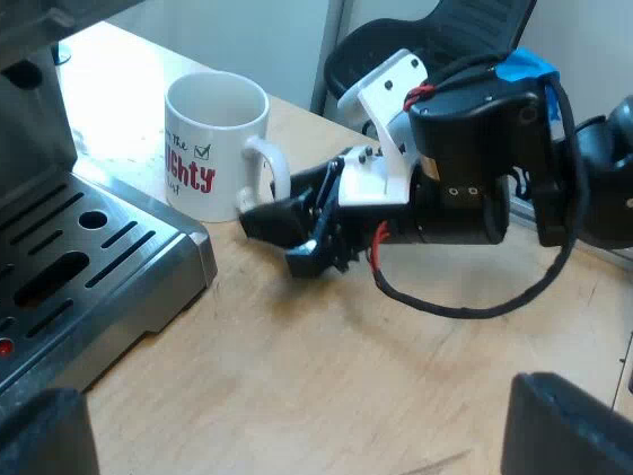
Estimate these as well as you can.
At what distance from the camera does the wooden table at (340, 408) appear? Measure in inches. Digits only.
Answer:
17.8
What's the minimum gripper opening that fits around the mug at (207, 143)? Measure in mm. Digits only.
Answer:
87
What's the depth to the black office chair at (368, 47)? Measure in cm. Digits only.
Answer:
131.0
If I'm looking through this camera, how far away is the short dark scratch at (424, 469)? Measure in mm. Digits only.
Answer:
430
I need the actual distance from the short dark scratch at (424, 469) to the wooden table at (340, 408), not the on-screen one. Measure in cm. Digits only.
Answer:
6.5
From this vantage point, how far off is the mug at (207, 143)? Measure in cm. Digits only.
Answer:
50.7
